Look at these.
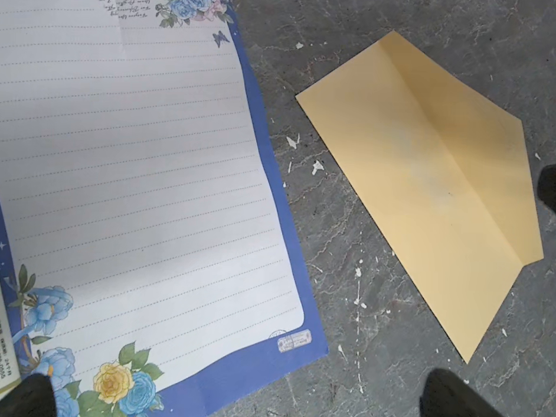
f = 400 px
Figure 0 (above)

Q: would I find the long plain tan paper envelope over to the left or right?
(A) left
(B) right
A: B
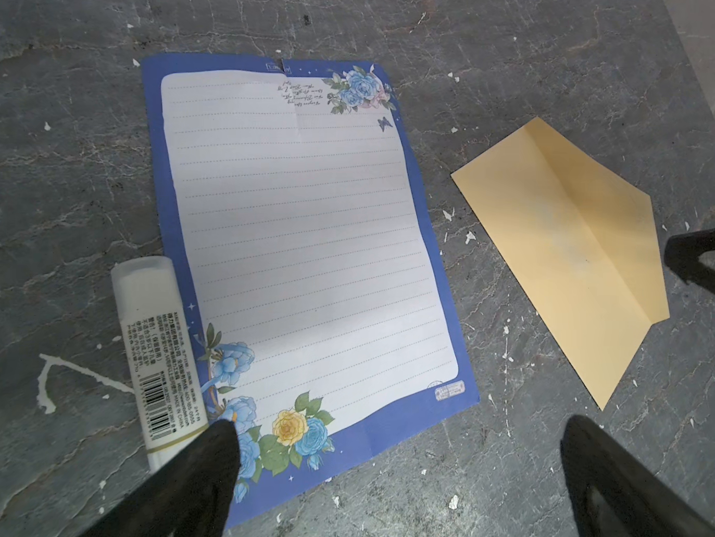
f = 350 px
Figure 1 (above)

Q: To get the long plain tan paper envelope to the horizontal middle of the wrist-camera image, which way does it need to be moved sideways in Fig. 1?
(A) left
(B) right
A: A
